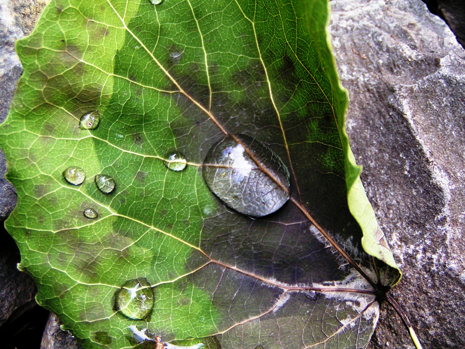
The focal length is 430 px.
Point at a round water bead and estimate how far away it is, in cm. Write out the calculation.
Pixel: (246, 176)
Opposite edges: (209, 150), (284, 202)
Size in pixels = sqrt((284 - 209)**2 + (202 - 150)**2) = 91 px
Physical size ~ 1.2 cm
Distance = focal length * physical size / size in pixels = 430 * 1.2 / 91 = 5.7 cm
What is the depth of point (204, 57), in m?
0.052
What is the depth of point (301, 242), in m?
0.054
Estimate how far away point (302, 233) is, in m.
0.054
